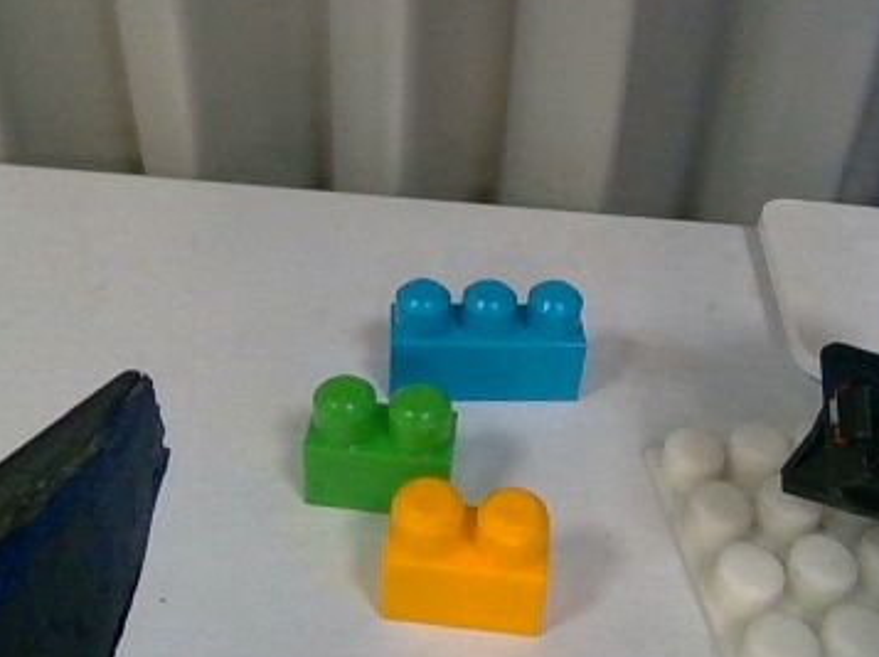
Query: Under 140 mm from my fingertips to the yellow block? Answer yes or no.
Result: No.
